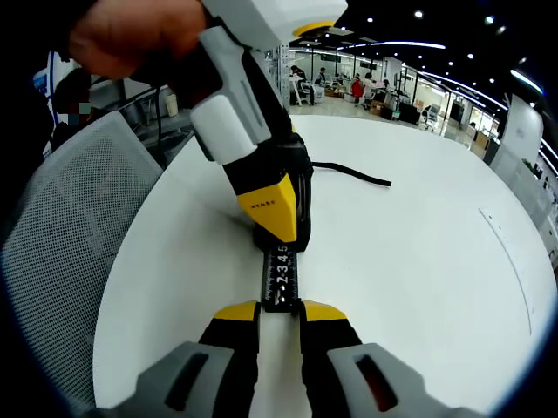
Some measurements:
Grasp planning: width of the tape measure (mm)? 25 mm
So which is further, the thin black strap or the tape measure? the thin black strap
